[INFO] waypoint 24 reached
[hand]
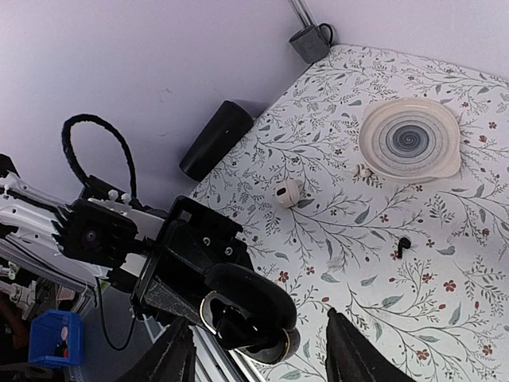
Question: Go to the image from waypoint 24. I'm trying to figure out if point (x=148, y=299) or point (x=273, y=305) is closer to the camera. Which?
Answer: Point (x=273, y=305).

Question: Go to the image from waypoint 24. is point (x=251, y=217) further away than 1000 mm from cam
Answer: no

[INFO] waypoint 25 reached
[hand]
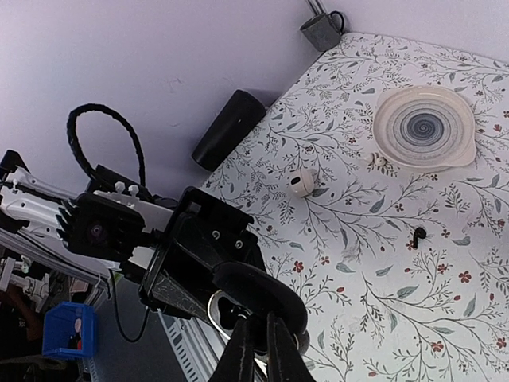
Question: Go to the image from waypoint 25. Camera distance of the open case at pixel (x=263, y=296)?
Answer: About 111 mm from the camera.

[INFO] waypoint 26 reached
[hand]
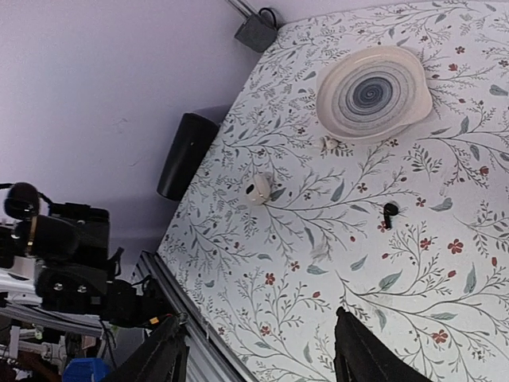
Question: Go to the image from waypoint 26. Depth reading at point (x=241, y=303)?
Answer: About 399 mm.

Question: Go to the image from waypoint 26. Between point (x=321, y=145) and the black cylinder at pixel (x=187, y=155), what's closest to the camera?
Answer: Point (x=321, y=145) is closer to the camera.

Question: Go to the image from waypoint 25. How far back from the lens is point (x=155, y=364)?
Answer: 467 mm, roughly.

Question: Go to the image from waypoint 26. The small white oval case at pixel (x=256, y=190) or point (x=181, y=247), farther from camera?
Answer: Point (x=181, y=247), it's more distant.

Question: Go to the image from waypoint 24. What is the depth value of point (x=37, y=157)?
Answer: That's 481 mm.

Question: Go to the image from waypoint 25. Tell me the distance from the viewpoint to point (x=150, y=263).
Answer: The camera is 195 mm from point (x=150, y=263).

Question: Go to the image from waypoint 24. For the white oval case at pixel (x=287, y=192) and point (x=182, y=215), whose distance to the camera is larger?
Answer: The white oval case at pixel (x=287, y=192).

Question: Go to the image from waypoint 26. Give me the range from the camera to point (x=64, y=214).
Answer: Close to 212 mm.

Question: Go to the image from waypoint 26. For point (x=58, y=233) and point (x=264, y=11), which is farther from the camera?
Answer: The more distant is point (x=264, y=11).

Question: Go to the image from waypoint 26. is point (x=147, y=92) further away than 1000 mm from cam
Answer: no

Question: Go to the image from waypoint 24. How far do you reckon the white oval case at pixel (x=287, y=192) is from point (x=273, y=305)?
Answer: My estimate is 377 mm.

